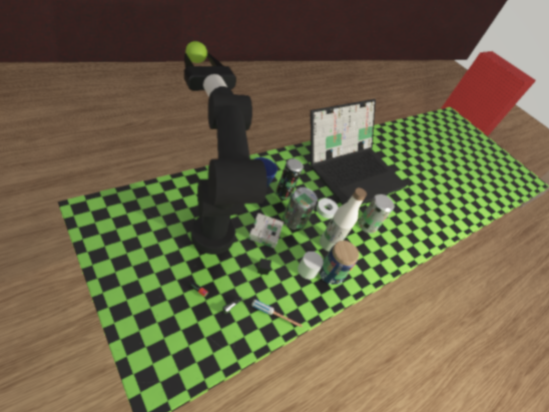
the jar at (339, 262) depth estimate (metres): 0.91
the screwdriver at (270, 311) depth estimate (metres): 0.87
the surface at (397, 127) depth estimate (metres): 1.60
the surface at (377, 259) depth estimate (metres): 1.08
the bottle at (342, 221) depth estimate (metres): 0.96
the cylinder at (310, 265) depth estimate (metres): 0.94
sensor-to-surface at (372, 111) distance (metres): 1.36
